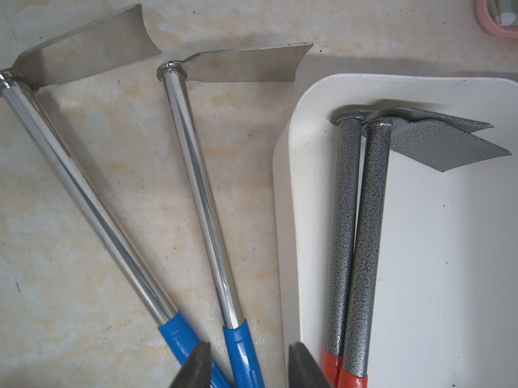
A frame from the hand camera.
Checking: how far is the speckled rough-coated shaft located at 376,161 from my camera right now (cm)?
22.9 centimetres
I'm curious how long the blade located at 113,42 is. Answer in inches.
4.3 inches
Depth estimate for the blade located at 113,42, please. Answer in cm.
20.1 centimetres
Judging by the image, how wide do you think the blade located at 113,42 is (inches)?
1.7 inches
